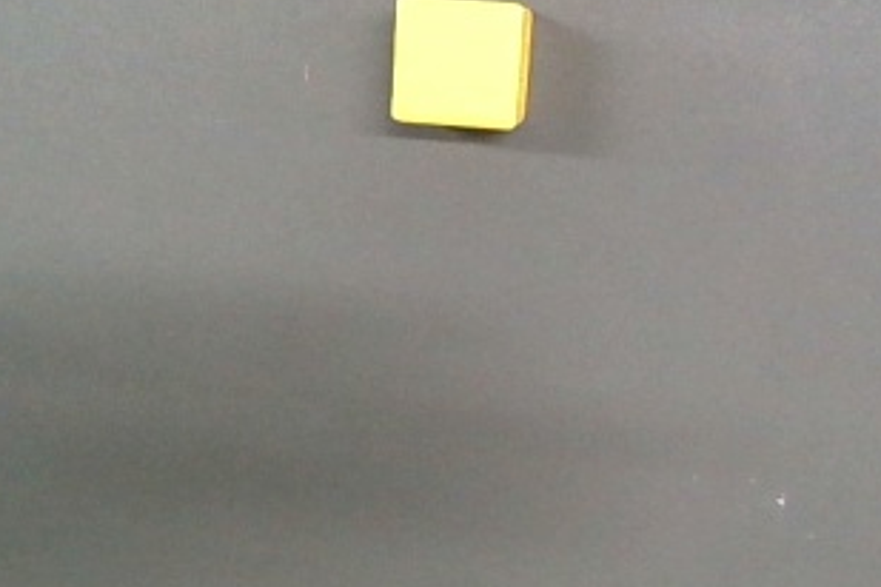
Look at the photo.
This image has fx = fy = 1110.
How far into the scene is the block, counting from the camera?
Roughly 0.437 m
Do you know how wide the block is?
Roughly 0.053 m
